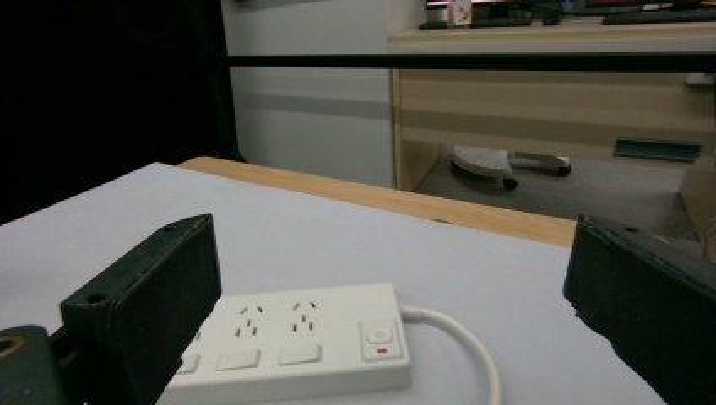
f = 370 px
**What is the distance between the camera and the strip at (296,343) in m? Number only.**
0.27

**What's farther from the viewpoint: pixel (617,318) or pixel (411,21)?**
pixel (411,21)

**How far away does pixel (362,130) sit from the point where this was shot in m? Number only.**
1.63

**Distance from camera to pixel (232,343): does it exceed 0.2 metres? Yes or no?**
Yes

**What's the depth to pixel (402,26) in m? Number only.**
1.47

**Of pixel (488,161) and pixel (330,27), which sits deeper in the scene?**
pixel (488,161)

**What's the 3D distance pixel (488,161) to pixel (330,27) in m? Number only.**
0.99

